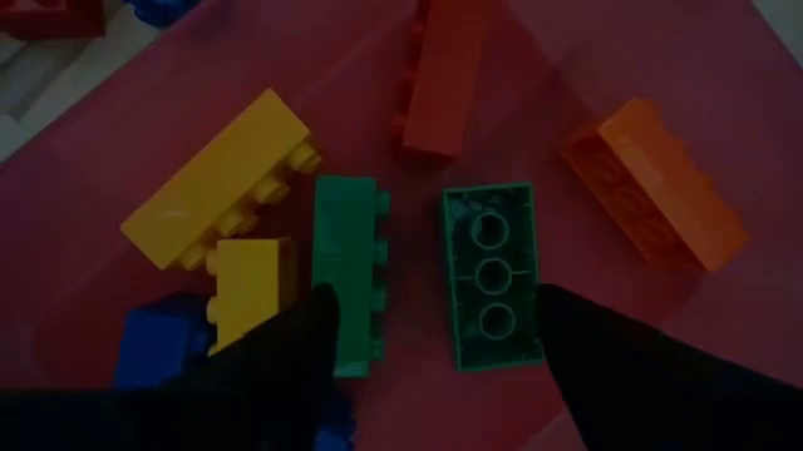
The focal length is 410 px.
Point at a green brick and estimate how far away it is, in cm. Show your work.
Location: (489, 212)
Edges: (486, 187), (499, 367)
Size in pixels = √((499 - 486)² + (367 - 187)²) = 180 px
True size ≈ 6.4 cm
Depth = focal length · true size / size in pixels = 410 · 6.4 / 180 = 14.6 cm
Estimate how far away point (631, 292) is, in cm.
17.4
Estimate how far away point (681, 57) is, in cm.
17.2
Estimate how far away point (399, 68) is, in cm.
16.3
